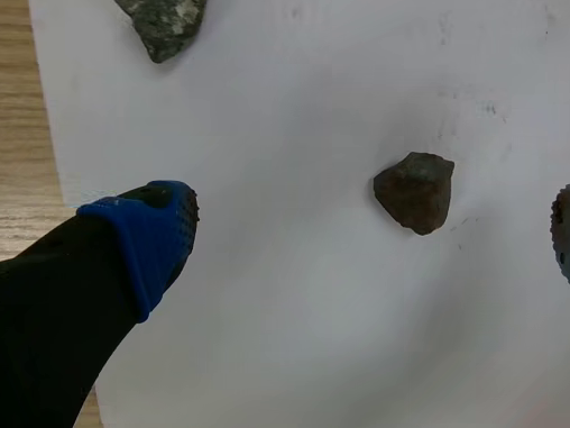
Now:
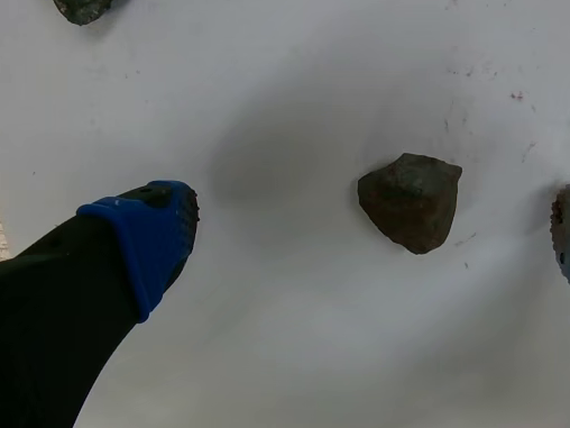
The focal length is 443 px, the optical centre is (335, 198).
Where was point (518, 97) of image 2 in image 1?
[492, 110]
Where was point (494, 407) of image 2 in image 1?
[492, 373]
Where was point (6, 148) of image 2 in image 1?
[81, 165]
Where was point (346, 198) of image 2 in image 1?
[363, 192]
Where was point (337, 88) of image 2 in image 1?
[354, 106]
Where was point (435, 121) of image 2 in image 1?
[431, 129]
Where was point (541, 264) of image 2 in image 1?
[520, 241]
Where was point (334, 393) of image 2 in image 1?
[355, 371]
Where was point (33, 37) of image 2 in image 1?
[113, 74]
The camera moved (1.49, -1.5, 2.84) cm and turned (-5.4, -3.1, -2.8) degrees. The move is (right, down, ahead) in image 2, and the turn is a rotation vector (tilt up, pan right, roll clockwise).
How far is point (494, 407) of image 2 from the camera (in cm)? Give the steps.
Match in image 1: (492, 373)
Lens distortion: small
Without the rotation = (492, 373) rotated by (5.4, 3.1, 2.8) degrees = (506, 337)
Shift in y = 337 - 407 = -70 px
Pixels from centre = 337 - 198 = 139 px
Depth = (focal length · move down - pixels from centre · move ahead) / shift = (443 · (-1.5) - 139 · 2.84) / (-70) = (-664.5 - 394.76) / (-70) = -1059.26 / (-70) = 15.1 cm
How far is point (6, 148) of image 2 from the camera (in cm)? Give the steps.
Match in image 1: (81, 165)
Lens distortion: too large to triangulate
Depth by eye ≈ 12.0 cm
